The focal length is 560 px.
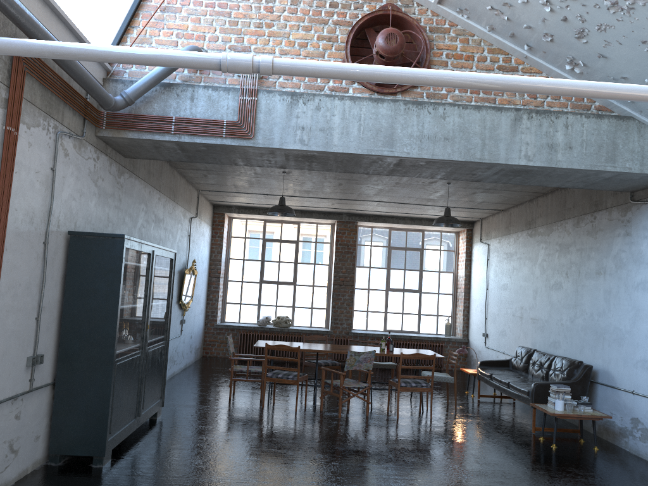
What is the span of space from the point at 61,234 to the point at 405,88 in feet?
13.3

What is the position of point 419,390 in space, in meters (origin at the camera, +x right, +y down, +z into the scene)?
(1.46, 2.26, 8.57)

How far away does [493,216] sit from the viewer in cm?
1325

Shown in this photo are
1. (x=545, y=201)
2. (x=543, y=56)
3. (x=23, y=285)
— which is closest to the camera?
(x=23, y=285)

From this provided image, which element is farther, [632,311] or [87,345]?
[632,311]

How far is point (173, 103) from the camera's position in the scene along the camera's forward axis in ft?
20.8

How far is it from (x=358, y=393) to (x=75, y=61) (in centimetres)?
583

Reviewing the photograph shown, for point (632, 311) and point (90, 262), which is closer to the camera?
point (90, 262)

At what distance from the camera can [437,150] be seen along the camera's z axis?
6.41m

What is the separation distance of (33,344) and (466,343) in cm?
1151

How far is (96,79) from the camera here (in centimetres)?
614

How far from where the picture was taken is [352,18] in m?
6.62

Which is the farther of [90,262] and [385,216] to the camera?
[385,216]

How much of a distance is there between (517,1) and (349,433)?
217 inches

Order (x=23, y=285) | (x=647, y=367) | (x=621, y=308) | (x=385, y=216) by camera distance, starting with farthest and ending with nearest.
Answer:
1. (x=385, y=216)
2. (x=621, y=308)
3. (x=647, y=367)
4. (x=23, y=285)

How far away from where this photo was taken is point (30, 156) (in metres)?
4.87

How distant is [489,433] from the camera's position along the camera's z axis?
25.7 feet

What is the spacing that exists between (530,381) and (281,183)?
572cm

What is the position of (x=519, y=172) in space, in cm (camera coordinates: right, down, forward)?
(237, -86, 683)

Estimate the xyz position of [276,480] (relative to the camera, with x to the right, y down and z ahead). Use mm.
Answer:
(-454, 2290, 5409)

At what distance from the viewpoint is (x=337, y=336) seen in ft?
47.5

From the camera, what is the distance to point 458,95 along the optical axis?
21.6ft

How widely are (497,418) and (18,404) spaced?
686 centimetres
